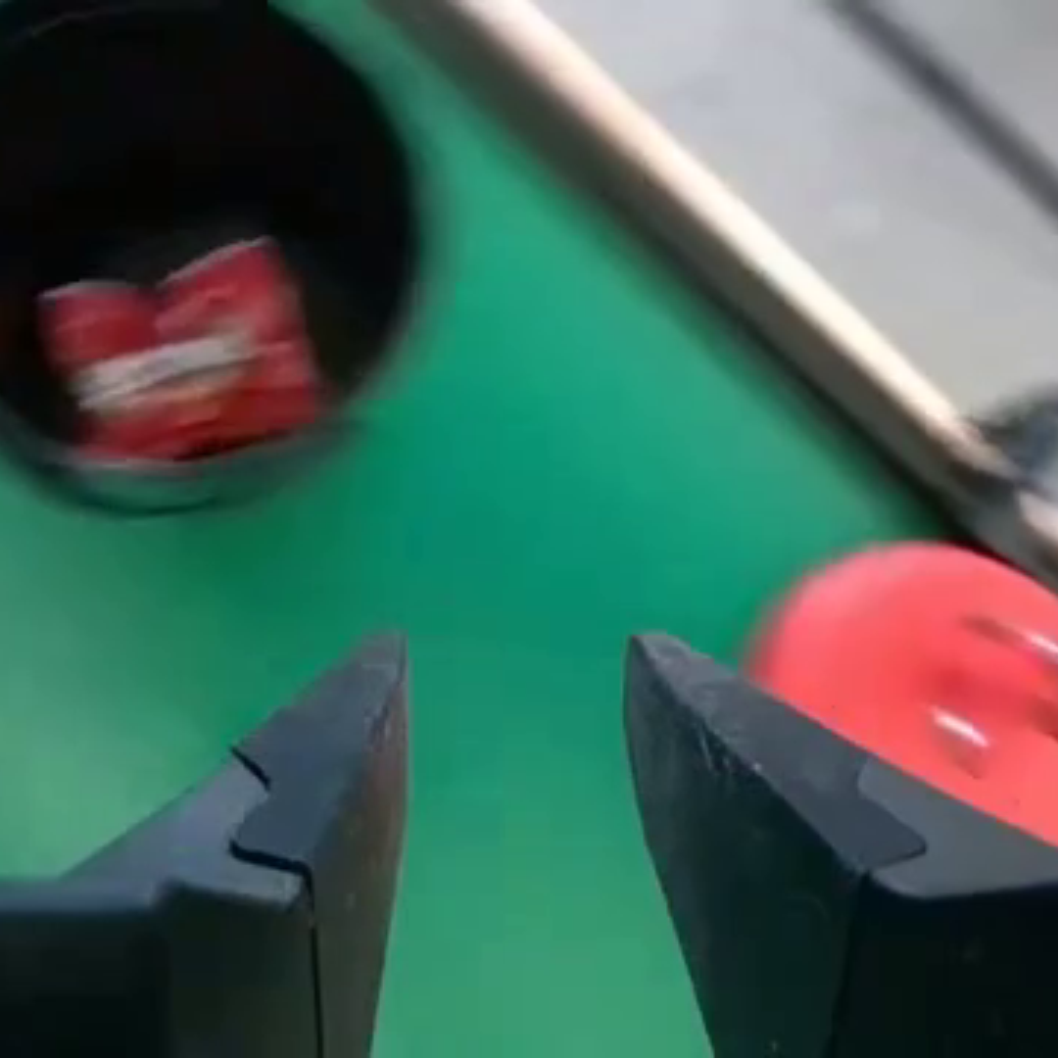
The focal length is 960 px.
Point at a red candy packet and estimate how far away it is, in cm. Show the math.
Location: (183, 354)
Endpoints: (69, 387), (303, 328)
Size in pixels = √((303 − 69)² + (387 − 328)²) = 241 px
Real size ≈ 8.3 cm
Distance from the camera = focal length × real size / size in pixels = 960 × 8.3 / 241 = 33.1 cm
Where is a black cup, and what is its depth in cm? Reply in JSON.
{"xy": [124, 133], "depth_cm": 30.7}
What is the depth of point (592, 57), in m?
1.40
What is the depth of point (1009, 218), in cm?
145.1
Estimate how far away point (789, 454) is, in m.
0.38
